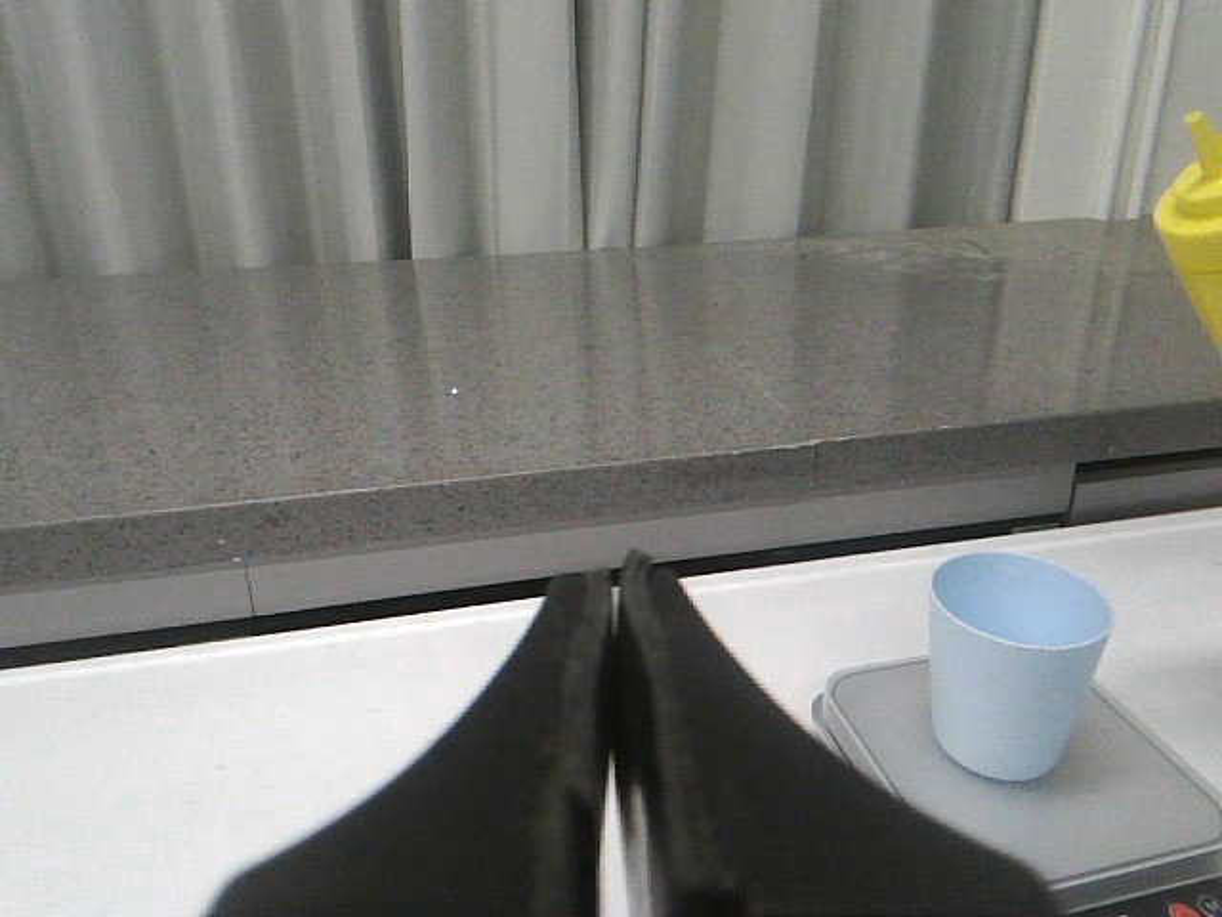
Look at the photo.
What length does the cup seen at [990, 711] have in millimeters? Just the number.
101
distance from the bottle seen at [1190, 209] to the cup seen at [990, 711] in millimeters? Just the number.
233
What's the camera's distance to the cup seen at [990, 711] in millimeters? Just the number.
419
